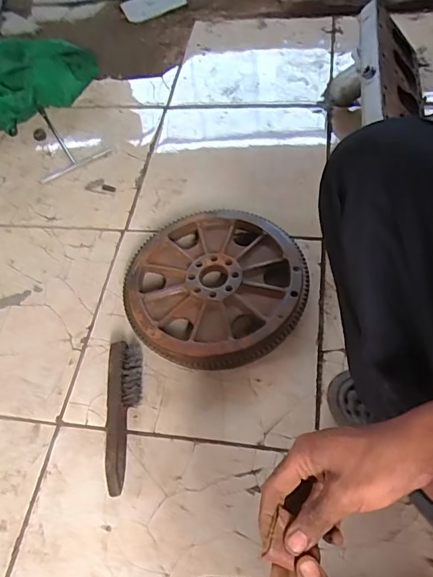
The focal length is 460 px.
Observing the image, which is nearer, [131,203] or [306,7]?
[131,203]

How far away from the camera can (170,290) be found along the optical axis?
2.688 feet

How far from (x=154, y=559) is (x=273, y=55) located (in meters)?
1.152

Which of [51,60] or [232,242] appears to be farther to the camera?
[51,60]

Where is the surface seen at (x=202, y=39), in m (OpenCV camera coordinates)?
(-0.039, -0.696, 1.294)

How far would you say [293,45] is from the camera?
1.261 m

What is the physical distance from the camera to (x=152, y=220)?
0.961 meters

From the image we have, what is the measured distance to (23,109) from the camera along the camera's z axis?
111.6cm

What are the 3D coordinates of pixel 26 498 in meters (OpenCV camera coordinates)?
(-0.281, 0.311, 0.686)

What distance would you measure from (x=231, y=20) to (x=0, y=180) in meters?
0.767

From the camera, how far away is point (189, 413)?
73.2 centimetres

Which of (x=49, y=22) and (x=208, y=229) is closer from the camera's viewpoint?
(x=208, y=229)

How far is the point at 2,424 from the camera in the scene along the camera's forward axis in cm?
75.0

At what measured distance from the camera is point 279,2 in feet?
4.284

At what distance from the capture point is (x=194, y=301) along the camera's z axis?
801 millimetres

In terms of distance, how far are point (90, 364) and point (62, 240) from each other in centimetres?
29.5

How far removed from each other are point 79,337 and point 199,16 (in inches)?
40.26

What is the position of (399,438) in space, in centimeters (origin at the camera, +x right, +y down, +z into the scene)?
(13.5, 11.1, 34.2)

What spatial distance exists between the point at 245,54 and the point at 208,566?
1125mm

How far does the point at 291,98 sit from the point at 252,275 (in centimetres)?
60.1

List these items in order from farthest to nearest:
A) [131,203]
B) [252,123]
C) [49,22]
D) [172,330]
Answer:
[49,22] > [252,123] > [131,203] > [172,330]

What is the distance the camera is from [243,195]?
0.960 metres

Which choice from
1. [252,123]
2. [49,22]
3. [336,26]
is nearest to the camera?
[252,123]
